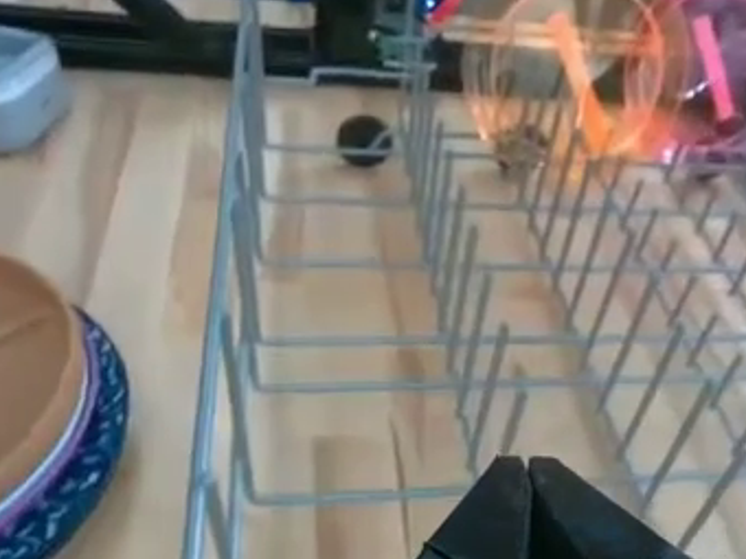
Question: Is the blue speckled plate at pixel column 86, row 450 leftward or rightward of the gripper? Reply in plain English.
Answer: Measured against the claw, the blue speckled plate at pixel column 86, row 450 lies left.

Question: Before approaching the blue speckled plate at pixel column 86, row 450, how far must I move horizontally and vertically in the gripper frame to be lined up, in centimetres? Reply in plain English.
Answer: In the gripper's frame, pointing the fingers straight at the blue speckled plate at pixel column 86, row 450 calls for a shift of 18.7 centimetres to the left and 9.3 centimetres down.

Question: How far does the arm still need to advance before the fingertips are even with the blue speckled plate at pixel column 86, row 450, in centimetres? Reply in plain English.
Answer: The fingertips would come level with the blue speckled plate at pixel column 86, row 450 after a forward move of 19.1 centimetres.

